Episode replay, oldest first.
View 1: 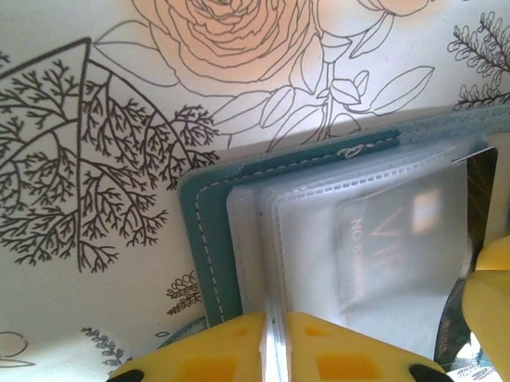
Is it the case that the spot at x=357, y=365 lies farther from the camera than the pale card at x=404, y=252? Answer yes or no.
No.

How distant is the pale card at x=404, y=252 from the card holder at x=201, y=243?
5.7 centimetres.

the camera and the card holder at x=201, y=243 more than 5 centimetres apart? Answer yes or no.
Yes.

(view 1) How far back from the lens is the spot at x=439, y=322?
11.7 centimetres.

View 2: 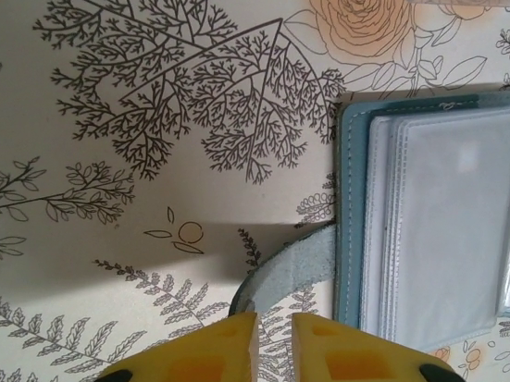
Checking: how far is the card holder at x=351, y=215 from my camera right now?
12.1 centimetres.

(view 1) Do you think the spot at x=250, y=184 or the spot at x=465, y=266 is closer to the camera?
The spot at x=250, y=184.

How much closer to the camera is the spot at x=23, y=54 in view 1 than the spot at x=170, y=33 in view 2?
3.2 centimetres.

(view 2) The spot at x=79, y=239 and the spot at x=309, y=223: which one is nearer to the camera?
The spot at x=79, y=239.

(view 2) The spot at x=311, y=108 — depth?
11.3 centimetres.

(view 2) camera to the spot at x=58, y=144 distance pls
9.4 centimetres.

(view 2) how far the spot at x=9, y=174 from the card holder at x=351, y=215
10.0 centimetres.

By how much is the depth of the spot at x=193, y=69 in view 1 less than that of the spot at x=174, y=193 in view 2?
3.4 centimetres.

